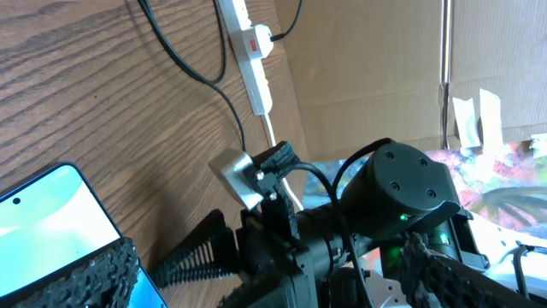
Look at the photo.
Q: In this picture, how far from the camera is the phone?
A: Around 16.5 centimeters.
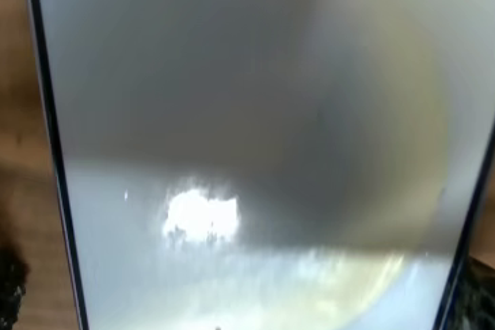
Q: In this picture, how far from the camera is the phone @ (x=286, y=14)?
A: Around 6.9 centimeters.
